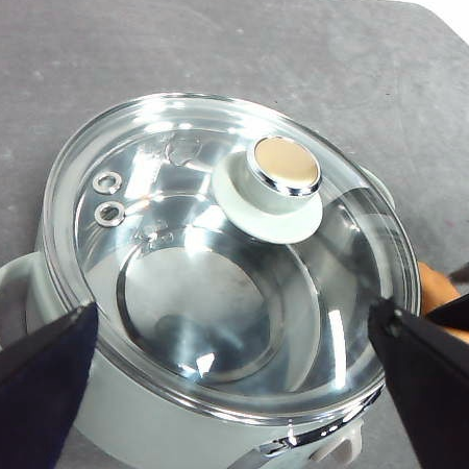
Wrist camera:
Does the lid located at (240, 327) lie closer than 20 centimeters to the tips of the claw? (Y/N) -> N.
